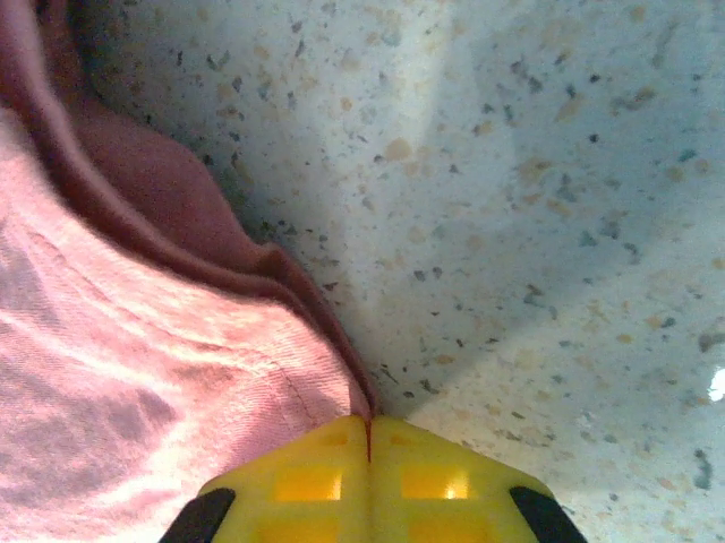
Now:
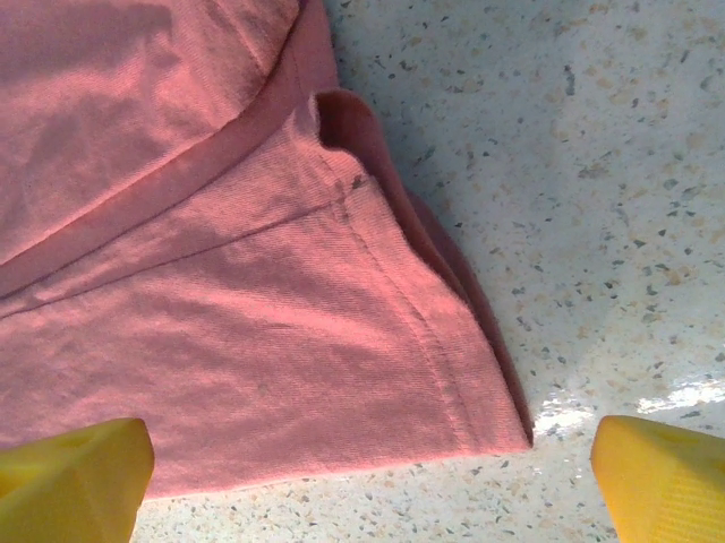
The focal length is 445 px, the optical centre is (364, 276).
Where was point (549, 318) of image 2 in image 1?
out of view
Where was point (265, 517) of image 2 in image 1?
out of view
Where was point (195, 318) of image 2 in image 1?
out of view
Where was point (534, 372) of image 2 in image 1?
out of view
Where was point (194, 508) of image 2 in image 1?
out of view
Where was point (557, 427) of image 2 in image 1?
out of view
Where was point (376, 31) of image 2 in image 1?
[381, 333]
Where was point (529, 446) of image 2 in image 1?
out of view
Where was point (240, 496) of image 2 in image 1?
out of view
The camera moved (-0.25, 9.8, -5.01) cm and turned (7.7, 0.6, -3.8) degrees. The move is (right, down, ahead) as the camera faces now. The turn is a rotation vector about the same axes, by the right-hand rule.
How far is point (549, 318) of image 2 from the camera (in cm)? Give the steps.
Match in image 1: out of view, so can't triangulate
Estimated depth ~ 13.2 cm
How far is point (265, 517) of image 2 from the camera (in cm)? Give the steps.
Match in image 1: out of view, so can't triangulate
Estimated depth ~ 19.2 cm
